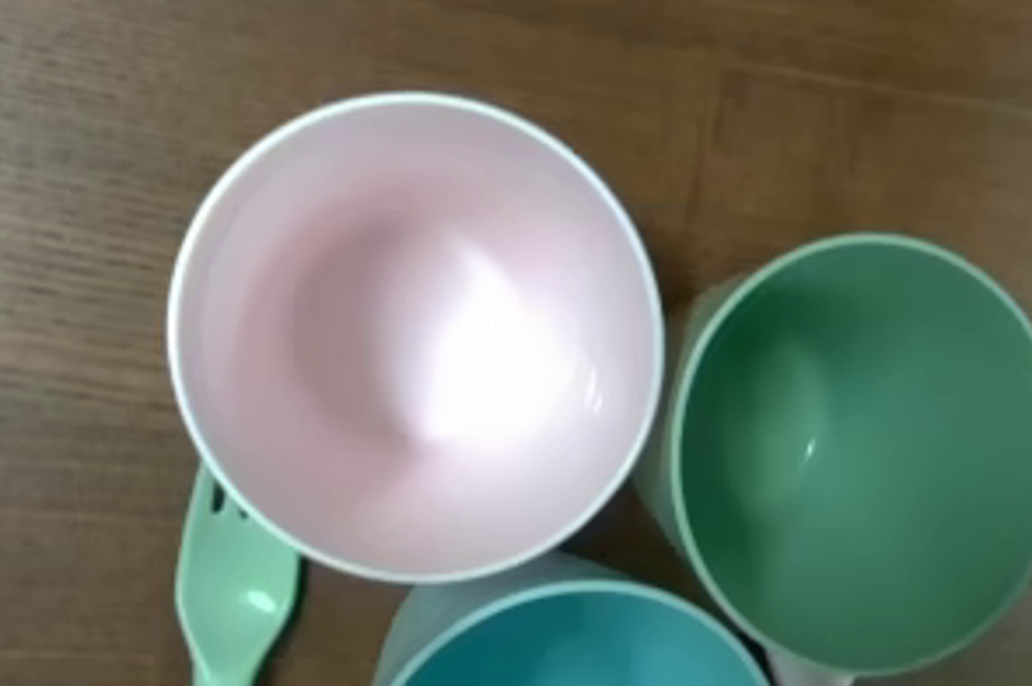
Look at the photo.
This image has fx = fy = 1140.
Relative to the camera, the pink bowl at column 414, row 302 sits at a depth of 25.5 centimeters.
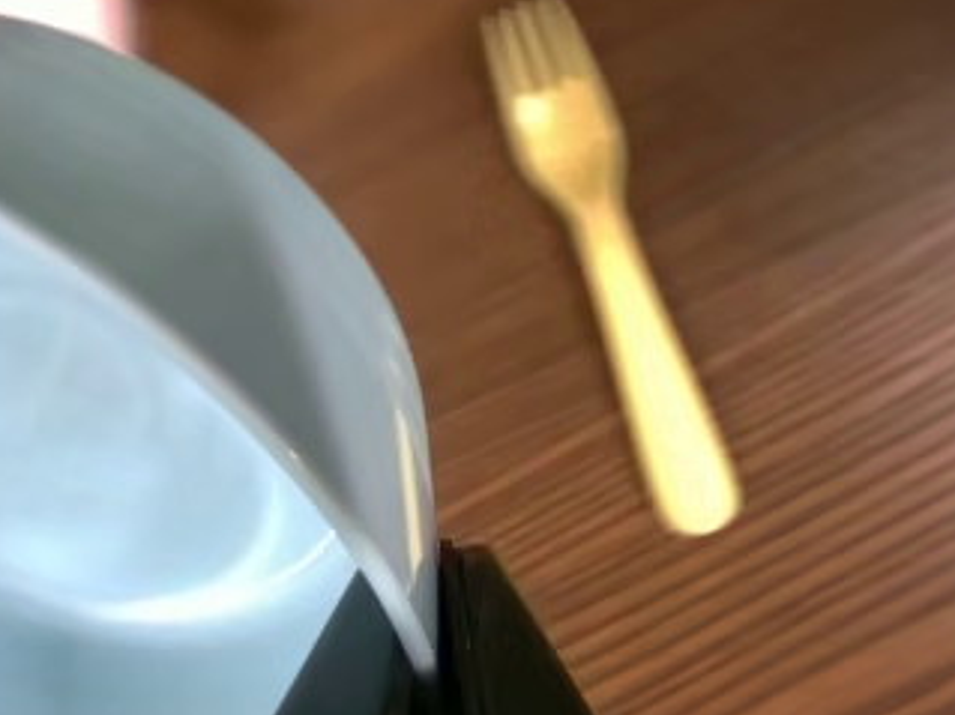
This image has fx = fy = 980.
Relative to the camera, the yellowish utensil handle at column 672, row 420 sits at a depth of 28.4 centimeters.
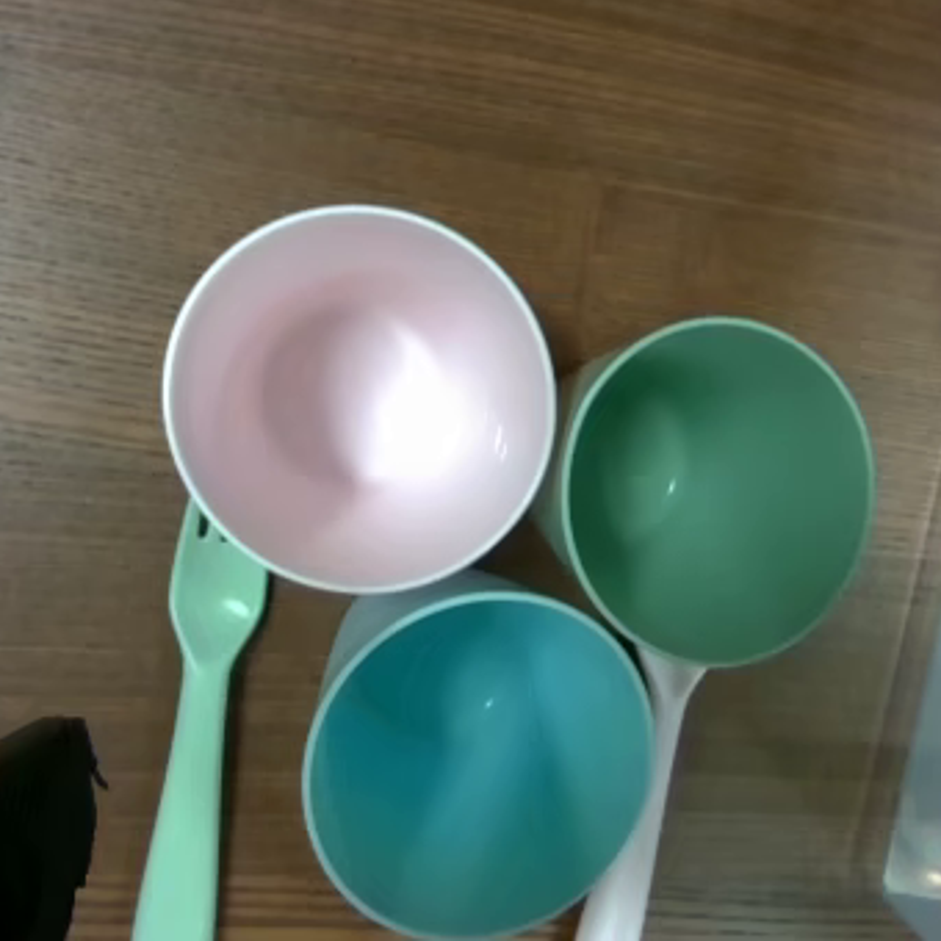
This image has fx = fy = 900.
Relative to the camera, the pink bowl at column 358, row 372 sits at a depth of 25.4 centimeters.
